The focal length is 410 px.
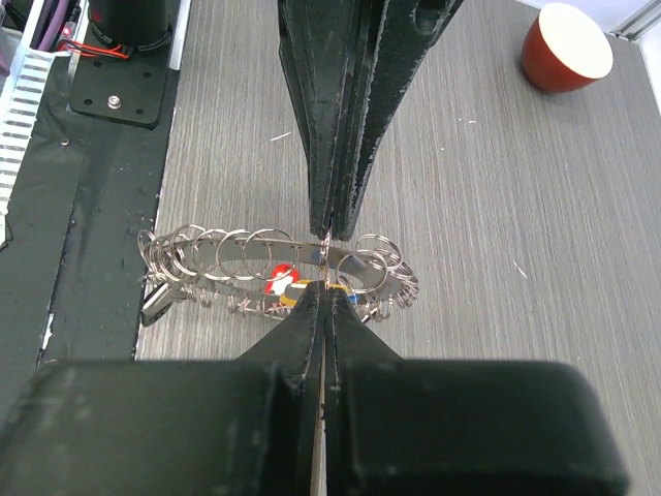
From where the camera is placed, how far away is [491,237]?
441 millimetres

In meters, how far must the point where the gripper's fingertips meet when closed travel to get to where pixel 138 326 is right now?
0.21

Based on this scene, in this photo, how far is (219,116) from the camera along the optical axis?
0.38 meters

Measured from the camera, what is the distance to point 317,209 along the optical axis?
0.14m

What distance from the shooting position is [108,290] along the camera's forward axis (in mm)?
304

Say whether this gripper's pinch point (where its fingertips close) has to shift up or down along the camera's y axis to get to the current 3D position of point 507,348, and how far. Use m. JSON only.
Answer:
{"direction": "down", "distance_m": 0.084}

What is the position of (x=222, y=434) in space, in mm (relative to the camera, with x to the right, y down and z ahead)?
(-8, 14, 31)

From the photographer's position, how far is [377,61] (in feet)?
0.35

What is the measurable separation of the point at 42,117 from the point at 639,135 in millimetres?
743

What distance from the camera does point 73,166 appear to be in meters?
0.32

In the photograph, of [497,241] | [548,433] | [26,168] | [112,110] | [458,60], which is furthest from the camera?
[458,60]

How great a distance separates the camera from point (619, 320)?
46.5cm

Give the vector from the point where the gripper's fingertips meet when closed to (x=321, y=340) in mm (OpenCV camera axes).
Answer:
(0, 4, -55)

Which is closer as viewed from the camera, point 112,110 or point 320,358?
point 320,358

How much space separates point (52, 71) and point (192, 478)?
0.42 meters

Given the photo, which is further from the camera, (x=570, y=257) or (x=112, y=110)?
(x=570, y=257)

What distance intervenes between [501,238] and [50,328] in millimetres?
425

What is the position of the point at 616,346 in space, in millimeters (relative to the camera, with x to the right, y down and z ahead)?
(320, 112, 450)

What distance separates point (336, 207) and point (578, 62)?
531mm

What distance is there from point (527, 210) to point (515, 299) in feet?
0.37

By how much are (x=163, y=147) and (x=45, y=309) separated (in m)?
0.16

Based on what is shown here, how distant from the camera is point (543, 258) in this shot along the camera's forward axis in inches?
17.96

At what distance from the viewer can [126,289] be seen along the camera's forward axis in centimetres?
30.9

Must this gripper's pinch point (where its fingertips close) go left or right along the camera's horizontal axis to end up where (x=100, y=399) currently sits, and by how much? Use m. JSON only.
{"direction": "left", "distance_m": 0.016}

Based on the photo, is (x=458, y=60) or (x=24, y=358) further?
(x=458, y=60)

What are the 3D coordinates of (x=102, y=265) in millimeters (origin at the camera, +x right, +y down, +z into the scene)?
(-176, 13, 308)

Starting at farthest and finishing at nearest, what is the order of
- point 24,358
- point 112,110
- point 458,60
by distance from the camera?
point 458,60
point 112,110
point 24,358
